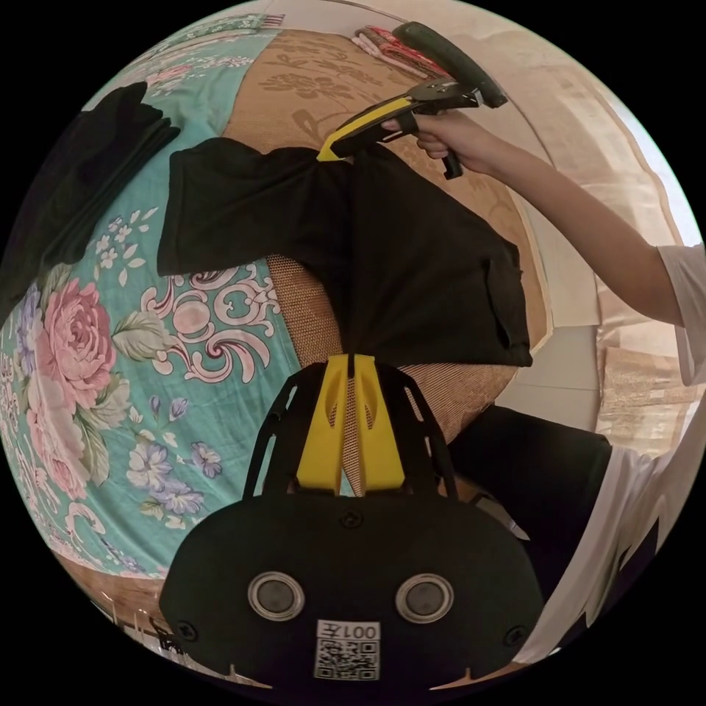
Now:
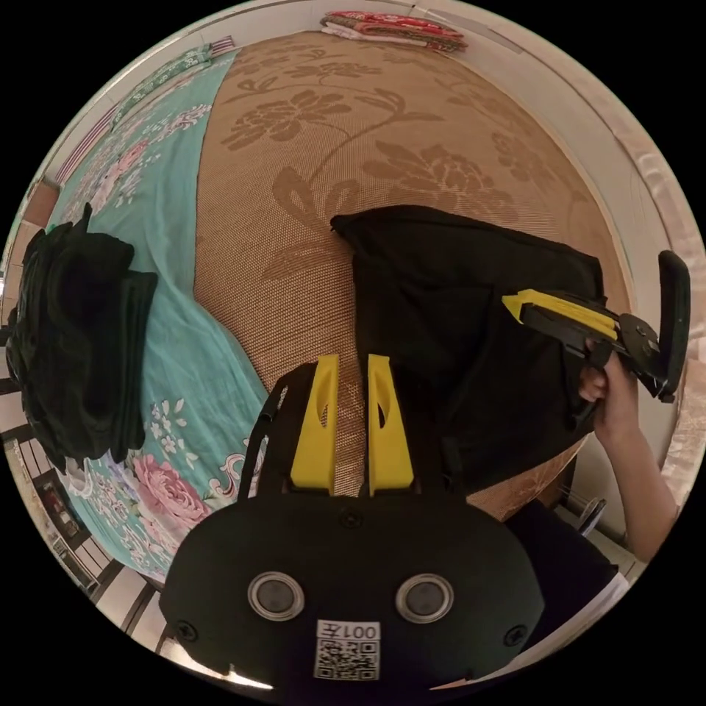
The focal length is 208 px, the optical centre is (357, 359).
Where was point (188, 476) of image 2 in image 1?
[111, 299]
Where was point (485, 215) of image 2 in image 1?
[426, 178]
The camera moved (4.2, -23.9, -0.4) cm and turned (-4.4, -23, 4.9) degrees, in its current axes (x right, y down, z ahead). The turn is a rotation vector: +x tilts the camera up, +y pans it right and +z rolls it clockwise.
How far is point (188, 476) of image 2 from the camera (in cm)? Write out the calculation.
Same point in image 1: (111, 299)
Lens distortion: too large to triangulate
Depth ≈ 22.2 cm
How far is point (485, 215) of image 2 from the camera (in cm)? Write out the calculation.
Same point in image 1: (426, 178)
Lens distortion: too large to triangulate
Depth ≈ 25.2 cm
